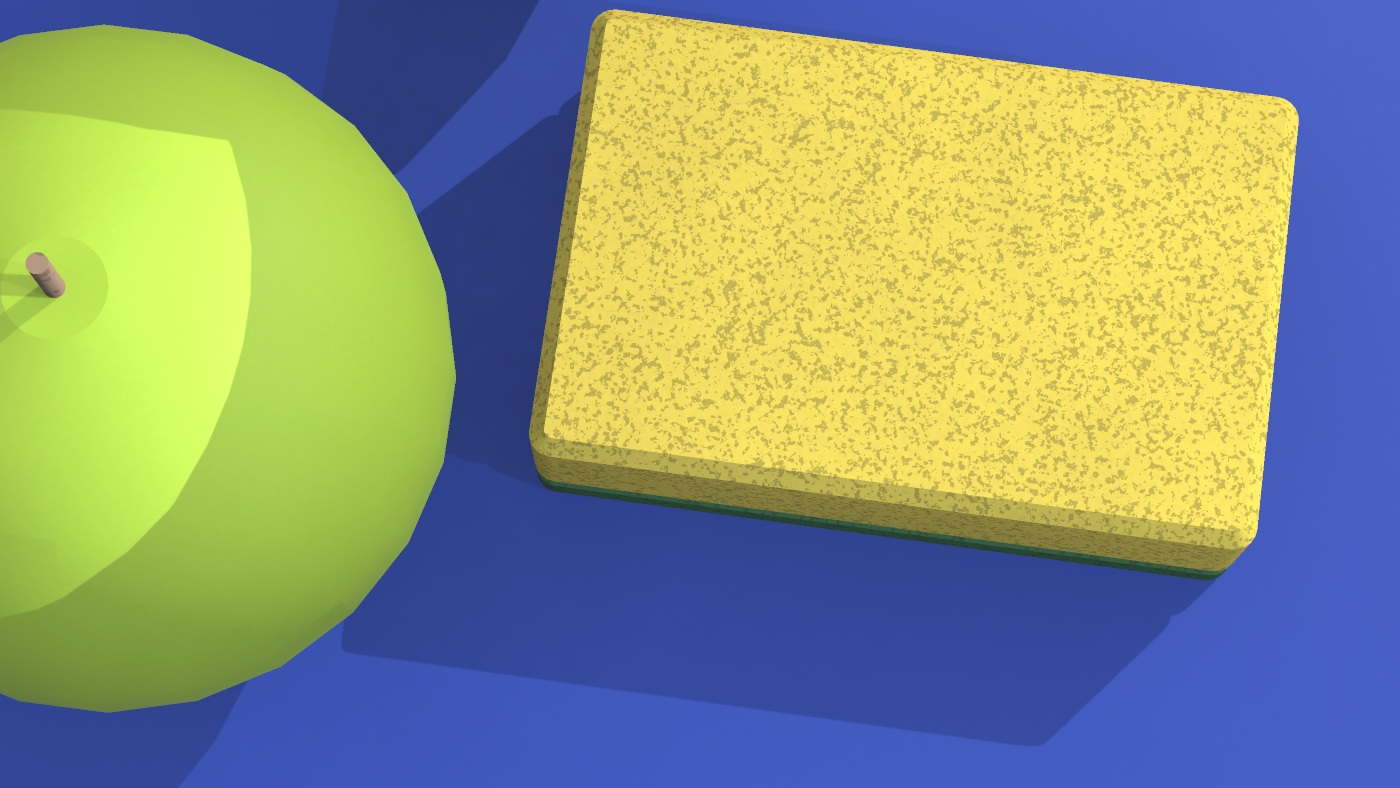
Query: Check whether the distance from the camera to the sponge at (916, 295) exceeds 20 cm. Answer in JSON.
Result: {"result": true}
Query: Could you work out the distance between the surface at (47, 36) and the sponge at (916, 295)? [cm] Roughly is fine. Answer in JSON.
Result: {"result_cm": 11}
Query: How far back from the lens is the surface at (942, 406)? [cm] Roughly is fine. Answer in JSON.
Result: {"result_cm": 42}
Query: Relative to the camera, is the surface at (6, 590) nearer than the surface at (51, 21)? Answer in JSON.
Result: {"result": true}
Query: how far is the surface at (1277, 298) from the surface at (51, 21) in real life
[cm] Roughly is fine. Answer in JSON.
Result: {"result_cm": 17}
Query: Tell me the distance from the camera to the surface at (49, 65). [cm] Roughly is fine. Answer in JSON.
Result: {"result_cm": 39}
